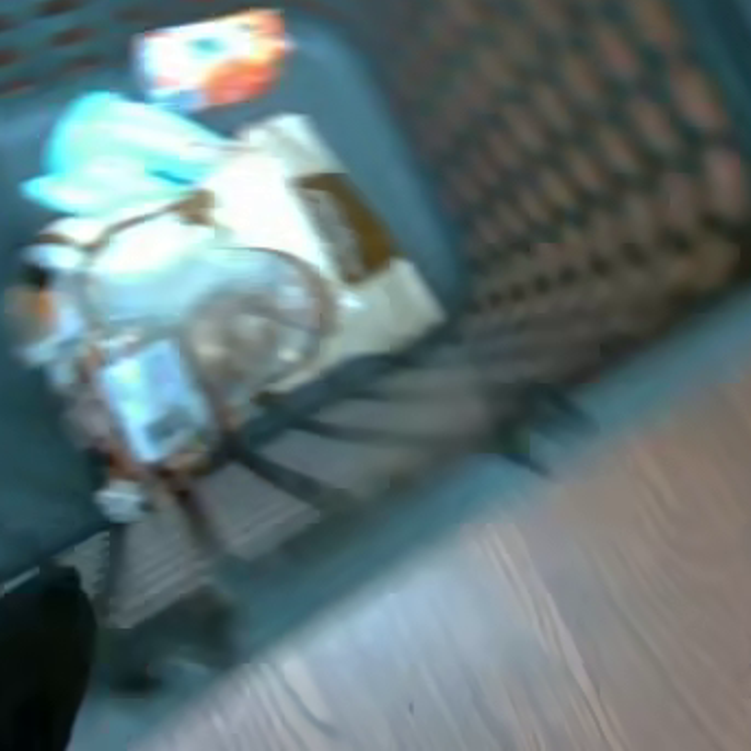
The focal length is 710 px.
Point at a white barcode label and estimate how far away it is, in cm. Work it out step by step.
Pixel: (149, 382)
Edges: (134, 355), (178, 450)
Size in pixels = sqrt((178 - 134)**2 + (450 - 355)**2) = 105 px
True size ~ 5.5 cm
Depth = focal length * true size / size in pixels = 710 * 5.5 / 105 = 37.2 cm
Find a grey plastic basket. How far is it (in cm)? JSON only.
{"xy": [601, 125], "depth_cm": 31.1}
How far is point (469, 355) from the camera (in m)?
0.390
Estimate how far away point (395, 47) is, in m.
0.409
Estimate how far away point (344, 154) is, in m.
0.446
